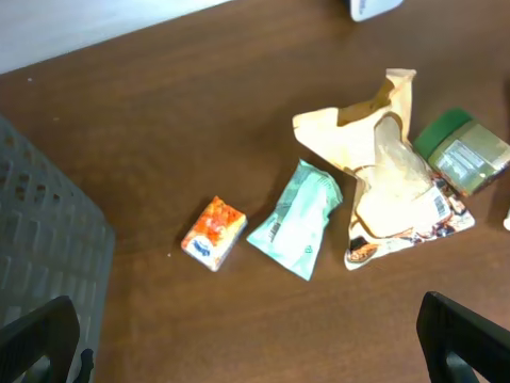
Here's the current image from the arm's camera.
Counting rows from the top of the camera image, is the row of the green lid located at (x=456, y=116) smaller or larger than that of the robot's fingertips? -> smaller
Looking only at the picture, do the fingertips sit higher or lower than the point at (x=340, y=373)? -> higher
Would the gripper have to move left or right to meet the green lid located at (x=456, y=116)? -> right
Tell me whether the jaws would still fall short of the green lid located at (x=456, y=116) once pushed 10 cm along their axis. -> yep
